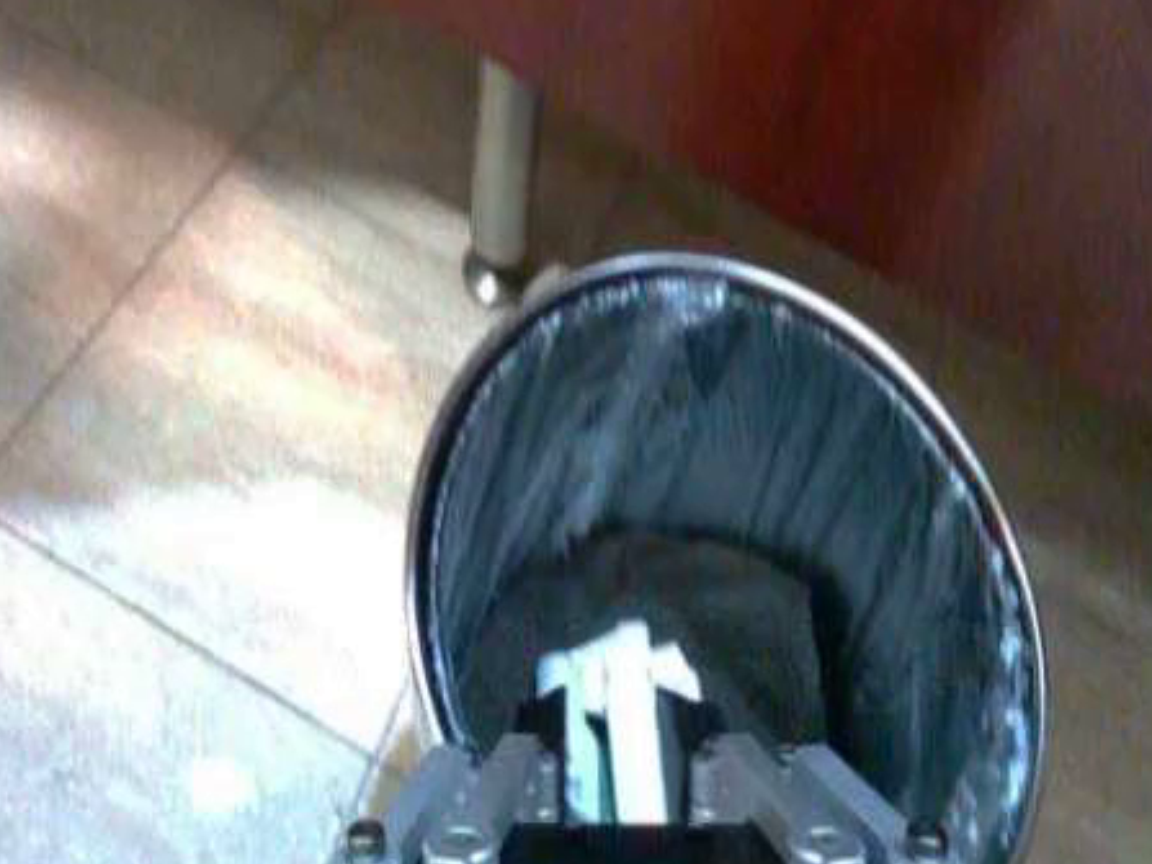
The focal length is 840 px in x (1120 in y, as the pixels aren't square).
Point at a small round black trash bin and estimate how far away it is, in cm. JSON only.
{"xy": [676, 395], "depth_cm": 39.7}
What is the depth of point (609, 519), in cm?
46.2
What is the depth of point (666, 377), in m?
0.389
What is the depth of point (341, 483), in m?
0.586
